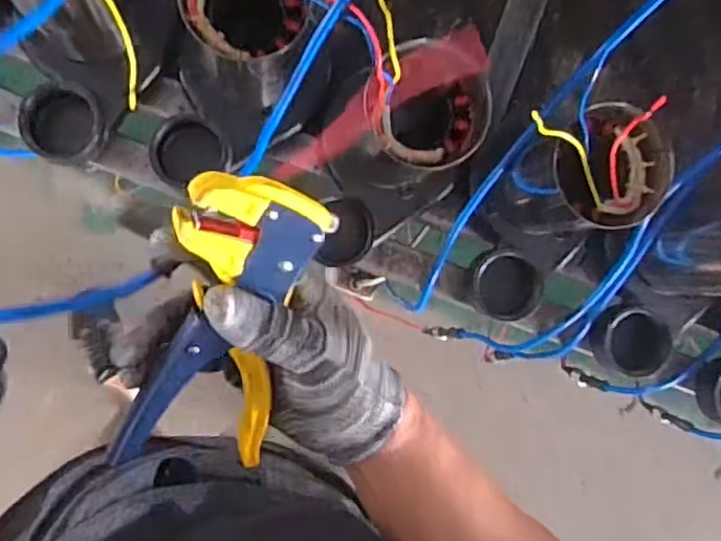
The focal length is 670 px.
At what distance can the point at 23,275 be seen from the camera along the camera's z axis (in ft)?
4.77

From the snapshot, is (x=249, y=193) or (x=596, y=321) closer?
(x=249, y=193)

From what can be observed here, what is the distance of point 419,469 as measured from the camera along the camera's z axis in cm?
38.3

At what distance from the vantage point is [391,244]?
660 mm

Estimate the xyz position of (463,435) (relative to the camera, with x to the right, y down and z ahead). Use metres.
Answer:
(0.231, 0.369, 1.527)

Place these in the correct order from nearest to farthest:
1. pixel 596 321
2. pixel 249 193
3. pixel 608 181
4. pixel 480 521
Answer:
pixel 249 193 < pixel 480 521 < pixel 608 181 < pixel 596 321

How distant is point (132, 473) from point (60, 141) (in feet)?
1.02

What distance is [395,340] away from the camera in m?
1.51

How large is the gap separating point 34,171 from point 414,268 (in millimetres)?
1071

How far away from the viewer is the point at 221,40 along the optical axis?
1.571 ft

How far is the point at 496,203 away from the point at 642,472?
1098 mm

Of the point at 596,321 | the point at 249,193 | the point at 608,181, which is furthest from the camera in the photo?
the point at 596,321

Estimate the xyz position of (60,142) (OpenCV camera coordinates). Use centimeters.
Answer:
(-27.8, -11.9, 61.5)

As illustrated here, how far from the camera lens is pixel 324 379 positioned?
32.6 centimetres

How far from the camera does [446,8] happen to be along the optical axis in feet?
2.13

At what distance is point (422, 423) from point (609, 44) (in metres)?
0.32

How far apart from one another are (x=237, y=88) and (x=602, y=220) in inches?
12.62

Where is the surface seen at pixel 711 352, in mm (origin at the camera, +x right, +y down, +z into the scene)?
(353, 82, 687)

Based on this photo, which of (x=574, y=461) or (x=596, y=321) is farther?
(x=574, y=461)

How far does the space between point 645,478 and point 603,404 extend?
0.593 ft

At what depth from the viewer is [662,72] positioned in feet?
2.21

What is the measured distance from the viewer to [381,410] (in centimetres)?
36.2
